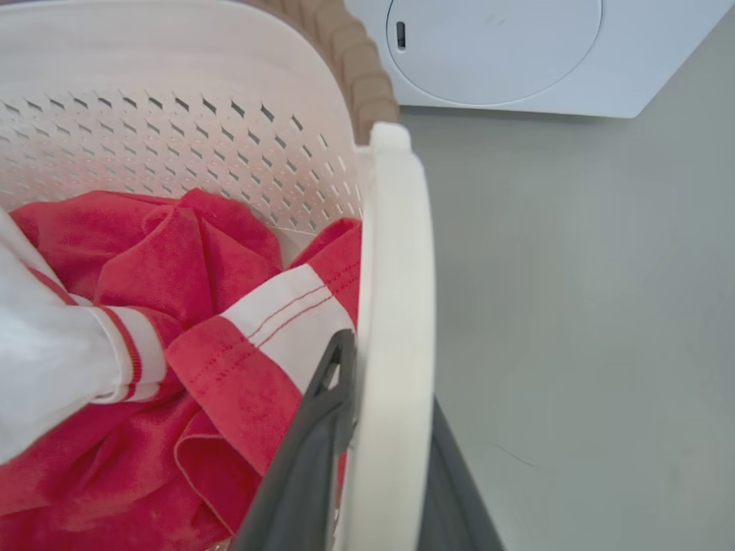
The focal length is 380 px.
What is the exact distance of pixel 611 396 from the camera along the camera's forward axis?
0.233 m

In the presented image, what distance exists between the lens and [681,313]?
233mm

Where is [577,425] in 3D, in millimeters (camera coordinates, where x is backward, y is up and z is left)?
(-232, -93, -130)

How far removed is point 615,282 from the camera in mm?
239

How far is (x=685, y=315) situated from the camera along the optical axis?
23.3cm

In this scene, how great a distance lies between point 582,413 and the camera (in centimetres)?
23.3

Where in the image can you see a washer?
[493, 46]

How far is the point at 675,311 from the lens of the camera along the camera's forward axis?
234 millimetres

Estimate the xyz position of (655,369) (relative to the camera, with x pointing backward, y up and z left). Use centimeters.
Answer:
(-23.2, -5.9, -18.0)

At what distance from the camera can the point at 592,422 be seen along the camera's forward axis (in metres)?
0.232

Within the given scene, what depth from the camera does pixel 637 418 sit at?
0.229 meters
